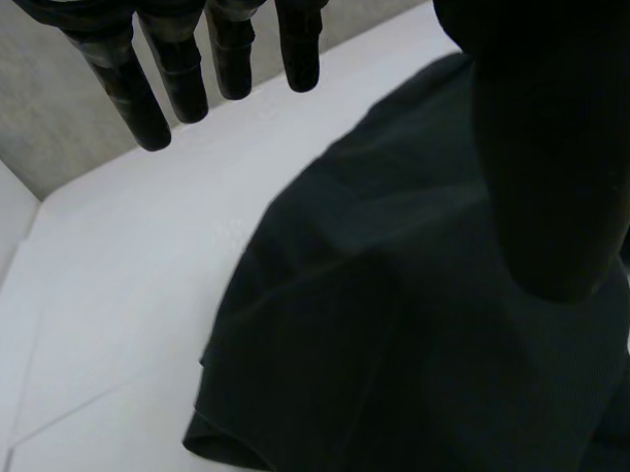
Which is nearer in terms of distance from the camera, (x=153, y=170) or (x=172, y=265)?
(x=172, y=265)

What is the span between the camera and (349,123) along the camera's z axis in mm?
504

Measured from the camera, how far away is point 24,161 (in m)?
0.674

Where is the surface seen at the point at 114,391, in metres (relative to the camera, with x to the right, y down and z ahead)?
(-0.157, 0.122, 0.313)

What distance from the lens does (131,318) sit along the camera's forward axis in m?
0.369

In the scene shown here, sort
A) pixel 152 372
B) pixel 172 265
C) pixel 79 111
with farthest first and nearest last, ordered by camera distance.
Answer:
pixel 79 111
pixel 172 265
pixel 152 372

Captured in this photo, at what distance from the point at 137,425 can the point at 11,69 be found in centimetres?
60.6

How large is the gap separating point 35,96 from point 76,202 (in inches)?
7.19

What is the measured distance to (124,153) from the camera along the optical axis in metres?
0.725

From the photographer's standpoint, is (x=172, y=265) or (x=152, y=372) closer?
(x=152, y=372)

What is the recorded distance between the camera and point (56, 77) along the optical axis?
634mm

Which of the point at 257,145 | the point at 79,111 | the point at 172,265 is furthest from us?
the point at 79,111

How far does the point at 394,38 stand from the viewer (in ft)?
2.229

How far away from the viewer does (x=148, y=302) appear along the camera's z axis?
1.240 ft

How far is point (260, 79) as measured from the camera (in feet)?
2.468

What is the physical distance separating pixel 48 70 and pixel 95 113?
8.6 centimetres

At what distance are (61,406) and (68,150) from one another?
1.701 ft

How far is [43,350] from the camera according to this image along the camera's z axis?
1.239 ft

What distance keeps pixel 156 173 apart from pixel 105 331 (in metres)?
0.300

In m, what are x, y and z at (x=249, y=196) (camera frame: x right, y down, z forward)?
(-0.075, -0.045, 0.460)

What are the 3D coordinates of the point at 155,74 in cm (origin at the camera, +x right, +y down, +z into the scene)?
(-27.1, -27.4, 68.3)

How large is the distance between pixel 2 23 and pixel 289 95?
1.389 ft

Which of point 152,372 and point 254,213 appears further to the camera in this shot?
point 254,213
